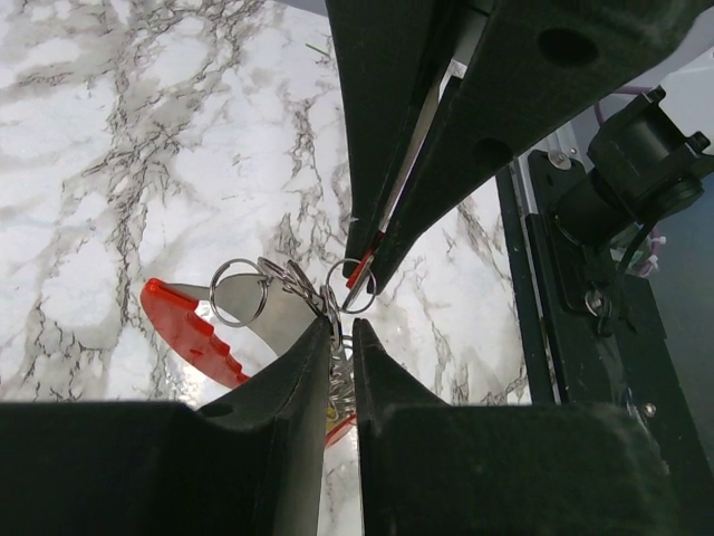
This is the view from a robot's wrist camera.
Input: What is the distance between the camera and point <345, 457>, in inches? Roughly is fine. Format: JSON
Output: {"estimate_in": 11}
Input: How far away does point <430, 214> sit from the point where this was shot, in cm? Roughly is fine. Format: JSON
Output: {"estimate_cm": 11}
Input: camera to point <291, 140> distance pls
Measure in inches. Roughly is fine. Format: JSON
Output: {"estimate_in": 16}
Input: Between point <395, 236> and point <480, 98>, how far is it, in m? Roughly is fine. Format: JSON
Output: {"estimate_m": 0.05}
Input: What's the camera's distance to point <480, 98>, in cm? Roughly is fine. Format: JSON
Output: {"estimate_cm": 7}
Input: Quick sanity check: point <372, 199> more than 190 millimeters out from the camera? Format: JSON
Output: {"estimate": false}
